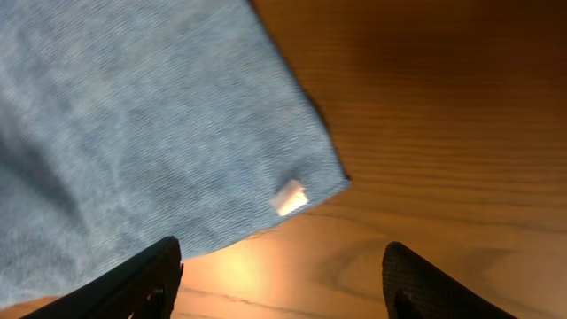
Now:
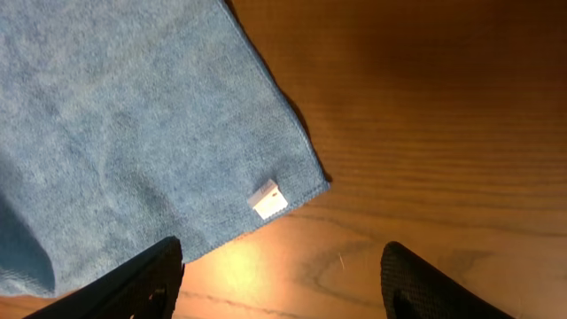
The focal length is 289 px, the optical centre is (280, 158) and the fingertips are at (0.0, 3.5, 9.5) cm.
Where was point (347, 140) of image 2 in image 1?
[359, 138]
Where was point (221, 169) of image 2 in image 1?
[240, 167]
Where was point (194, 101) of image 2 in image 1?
[213, 98]
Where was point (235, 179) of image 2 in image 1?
[253, 177]
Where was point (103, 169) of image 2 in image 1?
[116, 168]
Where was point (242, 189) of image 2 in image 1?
[261, 187]
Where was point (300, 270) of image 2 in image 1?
[318, 269]
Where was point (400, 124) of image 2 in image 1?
[411, 123]
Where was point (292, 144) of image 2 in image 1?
[314, 142]
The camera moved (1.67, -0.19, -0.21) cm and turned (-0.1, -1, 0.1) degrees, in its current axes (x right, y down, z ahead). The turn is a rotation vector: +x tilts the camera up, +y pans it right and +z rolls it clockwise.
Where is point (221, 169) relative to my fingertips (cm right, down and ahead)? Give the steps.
Match in image 1: (240, 167)
Lens distortion: small
With the camera's turn undone = (240, 167) rotated by (0.1, 1, -0.1) degrees = (245, 167)
Disparity in x = 245 - 221 = 24 px
Pixels from centre = 245 - 280 = -35 px
Depth = (focal length * move right - pixels from centre * move ahead) / disparity = (289 * 1.67 - (-35) * (-0.21)) / 24 = (482.63 - 7.35) / 24 = 475.28 / 24 = 19.8 cm
Right of the camera = (x - centre x) * depth / focal length = (221 - 280) * 19.8 / 289 = -4.0 cm
Down from the camera = (y - centre y) * depth / focal length = (169 - 158) * 19.8 / 289 = 0.8 cm
From the fingertips = (right, down, depth) - fingertips = (-4.0, 0.8, 19.8) - (0.0, 3.5, 9.5) = (-4.0, -2.7, 10.3) cm
Would the fingertips close on that exact spot? no
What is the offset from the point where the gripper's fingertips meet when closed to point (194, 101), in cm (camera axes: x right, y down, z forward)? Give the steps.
Match in image 1: (213, 98)
Lens distortion: small
With the camera's turn undone = (213, 98) rotated by (0.1, 1, -0.1) degrees = (218, 98)
Disparity in x = 218 - 194 = 24 px
Pixels from centre = 218 - 280 = -62 px
Depth = (focal length * move right - pixels from centre * move ahead) / disparity = (289 * 1.67 - (-62) * (-0.21)) / 24 = (482.63 - 13.02) / 24 = 469.61 / 24 = 19.6 cm
Right of the camera = (x - centre x) * depth / focal length = (194 - 280) * 19.6 / 289 = -5.8 cm
Down from the camera = (y - centre y) * depth / focal length = (101 - 158) * 19.6 / 289 = -3.9 cm
From the fingertips = (right, down, depth) - fingertips = (-5.8, -3.9, 19.6) - (0.0, 3.5, 9.5) = (-5.8, -7.4, 10.1) cm
Would the fingertips close on that exact spot? no
